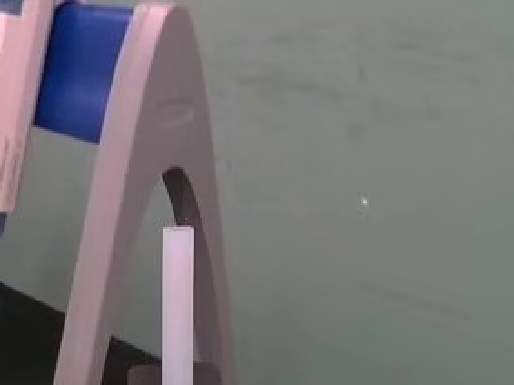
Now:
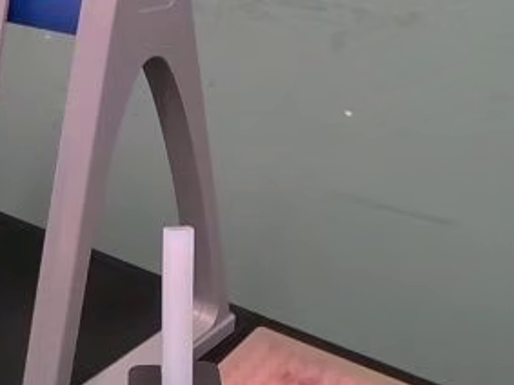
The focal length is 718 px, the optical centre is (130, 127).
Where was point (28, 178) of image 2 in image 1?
[48, 253]
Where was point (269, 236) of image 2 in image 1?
[285, 320]
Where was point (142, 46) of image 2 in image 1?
[162, 157]
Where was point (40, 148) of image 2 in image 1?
[59, 220]
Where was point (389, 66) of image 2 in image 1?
[405, 157]
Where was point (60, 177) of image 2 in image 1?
[79, 282]
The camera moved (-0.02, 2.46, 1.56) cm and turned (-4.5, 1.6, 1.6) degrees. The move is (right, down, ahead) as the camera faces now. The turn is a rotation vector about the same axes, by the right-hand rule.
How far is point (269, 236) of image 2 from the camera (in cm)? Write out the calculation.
Match in image 1: (285, 320)
Lens distortion: small
Corrected for the turn = (285, 320) rotated by (4.5, -1.6, -1.6) degrees = (266, 256)
Disparity in y = 256 − 236 = 20 px
Pixels from centre = 256 − 127 = 129 px
Depth = (focal length × move down − pixels from centre × move ahead) ÷ disparity = (718 × 2.46 − 129 × 1.56) ÷ 20 = (1766.28 − 201.24) ÷ 20 = 1565.04 ÷ 20 = 78.3 cm
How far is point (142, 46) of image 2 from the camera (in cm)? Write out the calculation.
Match in image 1: (162, 157)
Lens distortion: small
Corrected for the turn = (162, 157) rotated by (4.5, -1.6, -1.6) degrees = (142, 100)
Disparity in y = 100 − 46 = 54 px
Pixels from centre = 100 − 127 = -27 px
Depth = (focal length × move down − pixels from centre × move ahead) ÷ disparity = (718 × 2.46 − (-27) × 1.56) ÷ 54 = (1766.28 − (-42.12)) ÷ 54 = 1808.4 ÷ 54 = 33.5 cm
